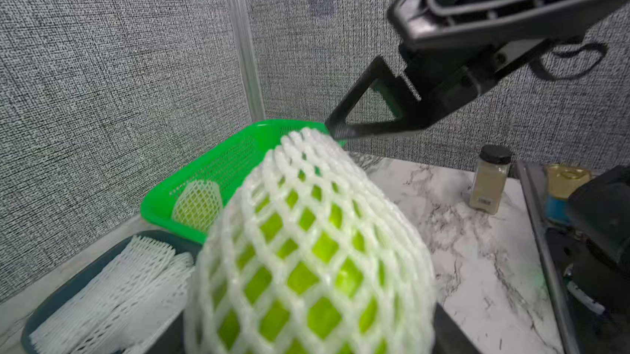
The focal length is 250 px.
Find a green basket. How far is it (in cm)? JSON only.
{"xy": [229, 162], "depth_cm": 55.8}
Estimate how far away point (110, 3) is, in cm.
49.3
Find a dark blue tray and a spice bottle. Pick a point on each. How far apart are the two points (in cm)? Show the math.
Dark blue tray: at (184, 246), depth ≈ 35.2 cm
Spice bottle: at (494, 158), depth ≈ 39.4 cm
Offset in the image plane ≈ 48.3 cm
Depth offset = 39.4 − 35.2 = 4.2 cm
Straight-line distance = √(offset in the image plane² + depth offset²) = √(48.3² + 4.2²) = 48.5 cm
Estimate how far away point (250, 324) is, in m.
0.052
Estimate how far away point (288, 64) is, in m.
0.740
